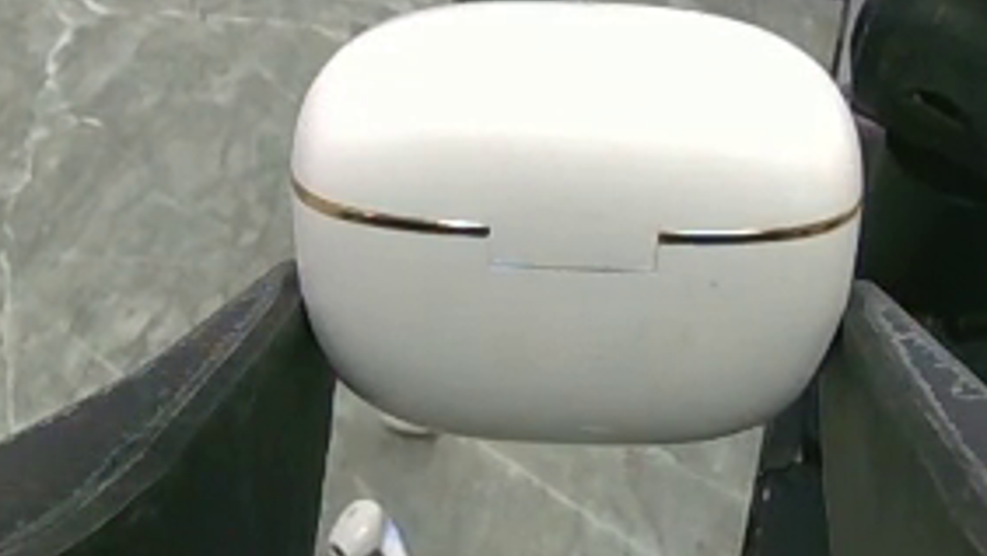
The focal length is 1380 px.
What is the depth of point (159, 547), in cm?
9.0
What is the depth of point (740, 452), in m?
0.441
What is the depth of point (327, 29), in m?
0.618
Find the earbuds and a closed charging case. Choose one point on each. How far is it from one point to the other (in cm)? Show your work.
Earbuds: pixel (362, 536), depth ≈ 37.8 cm
Closed charging case: pixel (575, 218), depth ≈ 11.8 cm
Difference in the image plane ≈ 12.5 cm
Depth difference = 37.8 - 11.8 = 26.0 cm
Total distance = sqrt(difference in the image plane^2 + depth difference^2) = sqrt(12.5^2 + 26.0^2) = 28.8 cm
